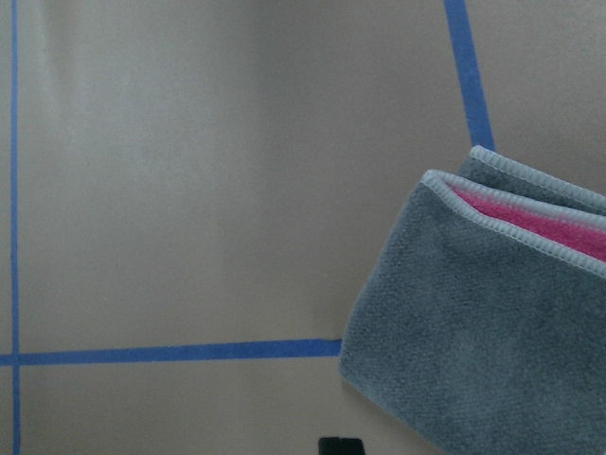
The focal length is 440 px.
> Work out how far pixel column 223, row 394 is from the camera's viewpoint. (in mm) Return JSON.
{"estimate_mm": 274}
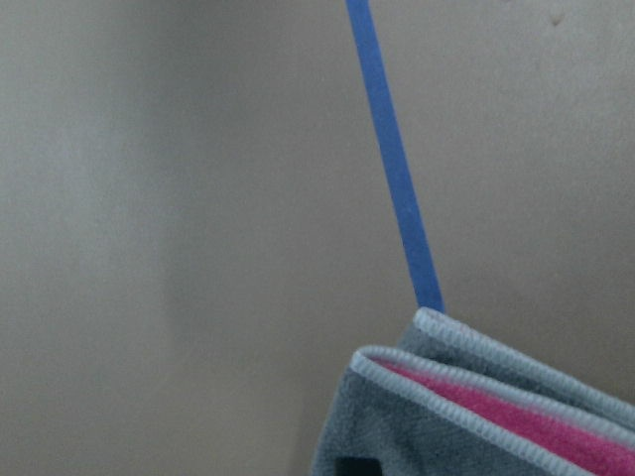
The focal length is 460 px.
> Work out how far pixel column 53, row 341 is from the camera's viewpoint. (in mm) Return JSON.
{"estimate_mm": 258}
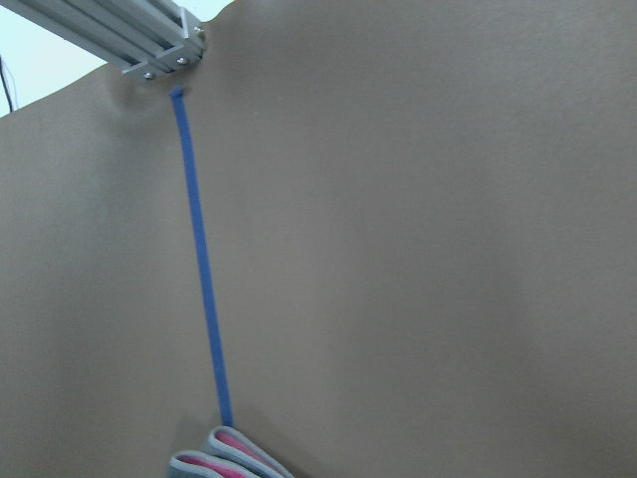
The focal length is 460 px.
> Work out how far pixel column 306, row 231 is from the camera's viewpoint. (in mm) Return JSON.
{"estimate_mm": 334}
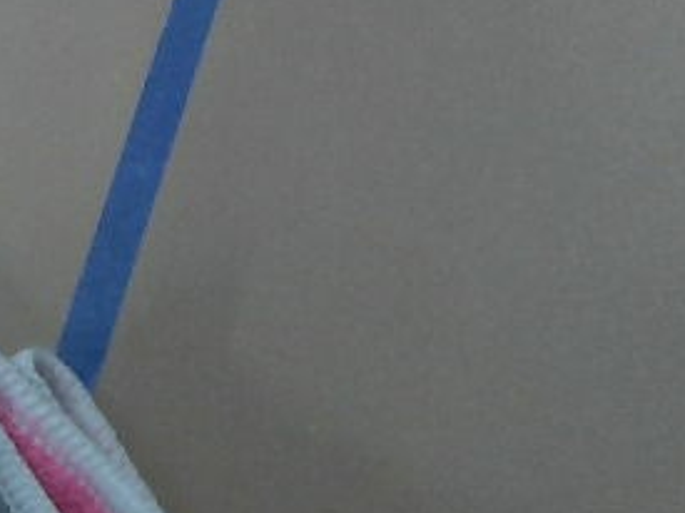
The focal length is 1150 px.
> Work out how far pixel column 222, row 73 is from the camera's viewpoint. (in mm) Return JSON.
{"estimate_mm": 231}
